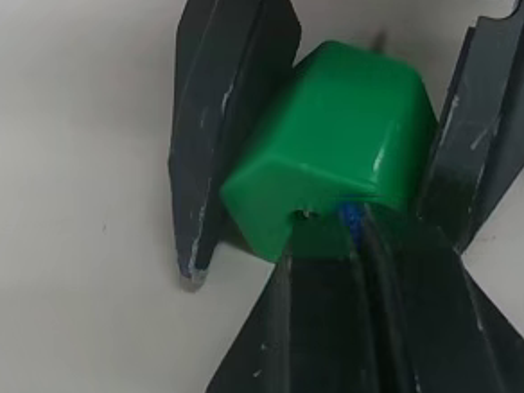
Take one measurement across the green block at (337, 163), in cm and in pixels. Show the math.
Physical span: about 2.7 cm
Edges: (263, 120), (407, 203)
Span in the image = sqrt((407 - 263)^2 + (203 - 120)^2) = 166 px
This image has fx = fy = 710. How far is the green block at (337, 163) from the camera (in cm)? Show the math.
Distance = focal length * physical span / span in the image = 710 * 2.7 / 166 = 11.5 cm
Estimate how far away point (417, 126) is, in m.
0.118
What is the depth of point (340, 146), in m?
0.110
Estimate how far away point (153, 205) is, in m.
0.122
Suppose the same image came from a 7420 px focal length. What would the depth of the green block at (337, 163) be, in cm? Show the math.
Distance = focal length * physical span / span in the image = 7420 * 2.7 / 166 = 120.7 cm
